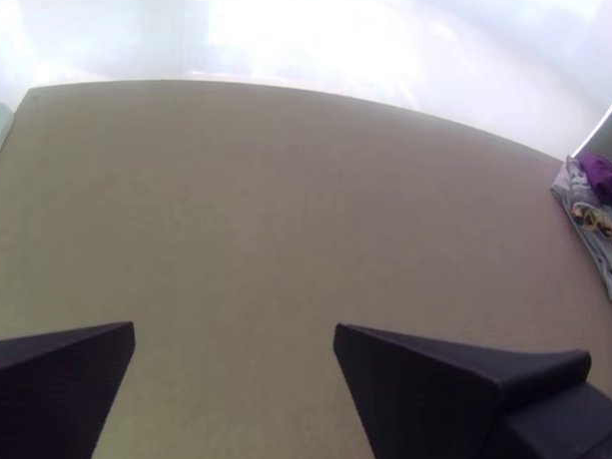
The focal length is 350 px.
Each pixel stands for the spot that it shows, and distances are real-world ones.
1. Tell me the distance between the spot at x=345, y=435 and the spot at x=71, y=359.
25.6 cm
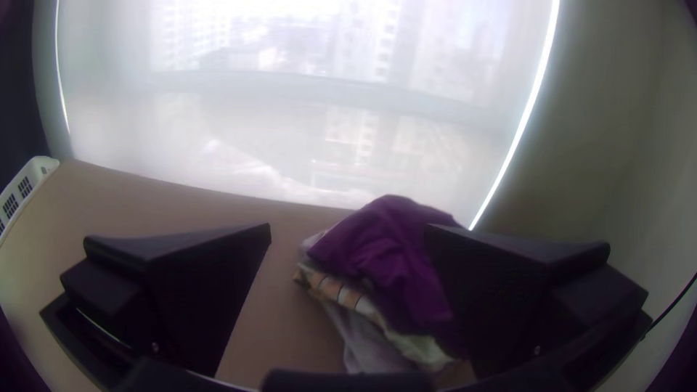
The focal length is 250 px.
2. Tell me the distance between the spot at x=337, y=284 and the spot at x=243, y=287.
22.9 cm
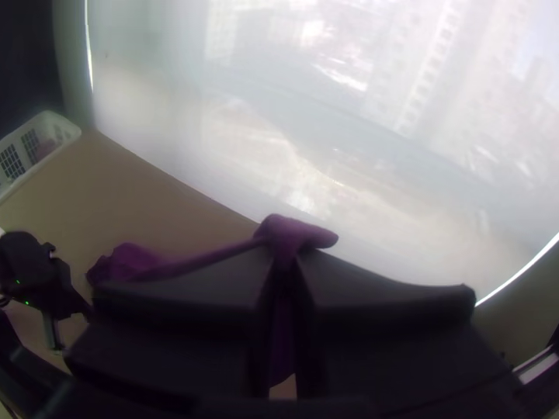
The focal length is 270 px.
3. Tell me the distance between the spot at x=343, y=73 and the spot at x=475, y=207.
47.7 cm
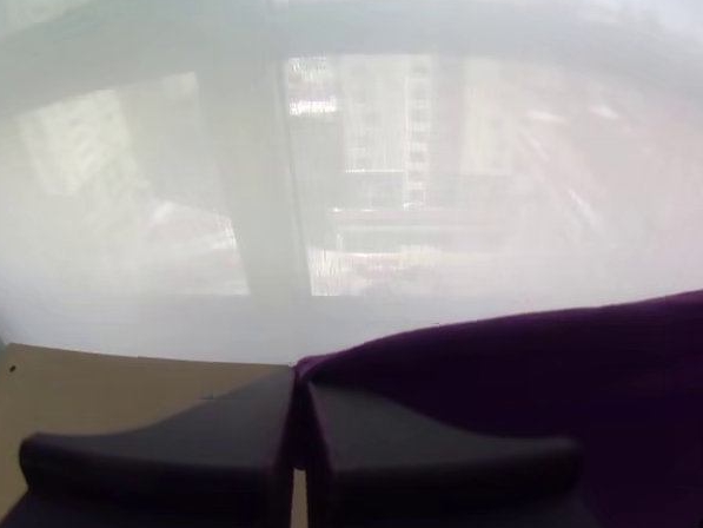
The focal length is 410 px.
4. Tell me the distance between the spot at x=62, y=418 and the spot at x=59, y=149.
31.8 cm
